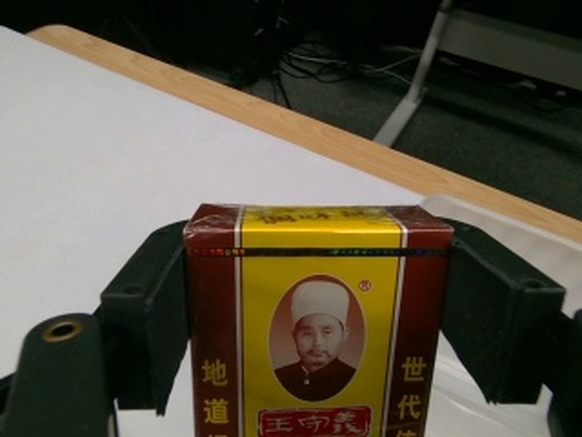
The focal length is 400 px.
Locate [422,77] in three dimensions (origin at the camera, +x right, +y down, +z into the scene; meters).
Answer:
(0.529, -0.567, 1.600)

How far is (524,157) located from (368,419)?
5.694ft

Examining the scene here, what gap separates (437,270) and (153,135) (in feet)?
1.083

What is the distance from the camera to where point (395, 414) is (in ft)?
0.311

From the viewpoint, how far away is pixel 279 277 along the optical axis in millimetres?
84

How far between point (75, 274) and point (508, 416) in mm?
284

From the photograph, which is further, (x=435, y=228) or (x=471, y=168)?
(x=471, y=168)

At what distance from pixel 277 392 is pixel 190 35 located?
1.756m

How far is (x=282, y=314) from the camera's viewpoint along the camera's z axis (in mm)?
86

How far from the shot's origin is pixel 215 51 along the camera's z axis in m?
1.626

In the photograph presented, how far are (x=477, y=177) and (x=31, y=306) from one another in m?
1.477

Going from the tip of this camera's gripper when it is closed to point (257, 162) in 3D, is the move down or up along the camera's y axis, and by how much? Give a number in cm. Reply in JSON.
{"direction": "up", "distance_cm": 5.6}

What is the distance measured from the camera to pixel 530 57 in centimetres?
145.0

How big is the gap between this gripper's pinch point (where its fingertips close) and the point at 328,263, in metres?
0.028

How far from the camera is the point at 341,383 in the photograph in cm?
9.2

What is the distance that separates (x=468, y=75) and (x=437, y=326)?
2144 mm

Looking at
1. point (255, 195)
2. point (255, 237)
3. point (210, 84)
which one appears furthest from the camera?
point (210, 84)

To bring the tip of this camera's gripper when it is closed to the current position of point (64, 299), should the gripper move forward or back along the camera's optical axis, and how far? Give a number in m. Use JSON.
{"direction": "forward", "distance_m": 0.135}

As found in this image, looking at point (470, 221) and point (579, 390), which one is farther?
point (470, 221)

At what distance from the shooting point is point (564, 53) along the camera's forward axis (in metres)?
1.405

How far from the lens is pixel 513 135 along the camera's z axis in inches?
64.61

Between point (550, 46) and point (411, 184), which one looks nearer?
point (411, 184)

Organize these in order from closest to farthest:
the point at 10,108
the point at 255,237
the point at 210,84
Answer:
the point at 255,237
the point at 10,108
the point at 210,84

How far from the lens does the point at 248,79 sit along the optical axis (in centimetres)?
167.8

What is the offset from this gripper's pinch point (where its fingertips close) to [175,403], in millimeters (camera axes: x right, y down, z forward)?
(-70, 96, 105)

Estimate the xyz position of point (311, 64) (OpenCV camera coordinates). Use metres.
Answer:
(0.097, -0.720, 1.850)

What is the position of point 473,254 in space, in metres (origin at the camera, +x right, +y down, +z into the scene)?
(0.036, 0.007, 0.079)
